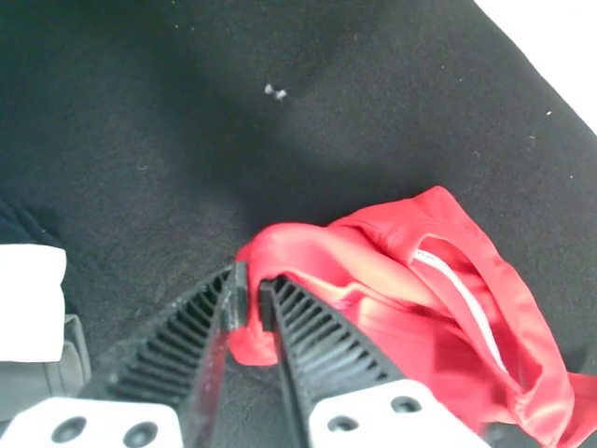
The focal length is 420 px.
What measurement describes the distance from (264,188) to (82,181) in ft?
0.381

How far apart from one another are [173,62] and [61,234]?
0.133 meters

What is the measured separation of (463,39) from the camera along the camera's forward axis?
275 mm

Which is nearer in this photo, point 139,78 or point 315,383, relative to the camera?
point 315,383

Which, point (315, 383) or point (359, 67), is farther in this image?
point (359, 67)

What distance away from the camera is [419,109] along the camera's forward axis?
0.884 ft

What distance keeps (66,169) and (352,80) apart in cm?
19.2

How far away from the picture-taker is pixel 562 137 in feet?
0.861

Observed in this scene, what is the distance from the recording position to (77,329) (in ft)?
0.838

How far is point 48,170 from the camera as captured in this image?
274 mm

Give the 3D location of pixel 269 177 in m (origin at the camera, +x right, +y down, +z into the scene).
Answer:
(-0.012, -0.026, 0.269)

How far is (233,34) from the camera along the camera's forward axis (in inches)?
11.13

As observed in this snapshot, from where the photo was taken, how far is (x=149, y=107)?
279 millimetres

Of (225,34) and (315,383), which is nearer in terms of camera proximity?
(315,383)

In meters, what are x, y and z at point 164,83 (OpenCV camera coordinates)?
(-0.082, -0.089, 0.281)

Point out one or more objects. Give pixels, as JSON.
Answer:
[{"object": "red shirt", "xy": [420, 309]}]

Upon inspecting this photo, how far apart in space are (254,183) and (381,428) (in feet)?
0.683

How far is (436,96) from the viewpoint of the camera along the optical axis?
0.886 ft
